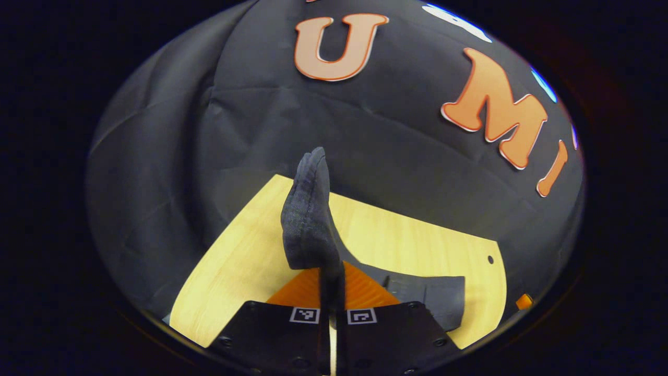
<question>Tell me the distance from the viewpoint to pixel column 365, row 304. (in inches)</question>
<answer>About 3.0 in</answer>
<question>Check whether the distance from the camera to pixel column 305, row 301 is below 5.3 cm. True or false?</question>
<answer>False</answer>
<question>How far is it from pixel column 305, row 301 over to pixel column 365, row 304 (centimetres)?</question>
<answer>About 3.6 cm</answer>
